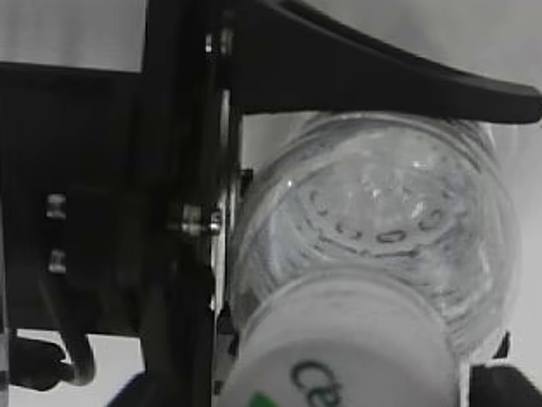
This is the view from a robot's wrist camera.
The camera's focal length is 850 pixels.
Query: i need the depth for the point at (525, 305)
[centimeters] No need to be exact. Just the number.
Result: 27
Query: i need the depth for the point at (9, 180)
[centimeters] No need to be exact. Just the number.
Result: 18
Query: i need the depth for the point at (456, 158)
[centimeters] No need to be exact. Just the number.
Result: 17
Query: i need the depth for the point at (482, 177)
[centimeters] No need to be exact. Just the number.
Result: 17
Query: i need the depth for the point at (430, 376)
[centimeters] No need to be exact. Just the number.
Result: 10
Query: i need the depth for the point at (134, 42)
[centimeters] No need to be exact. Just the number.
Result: 29
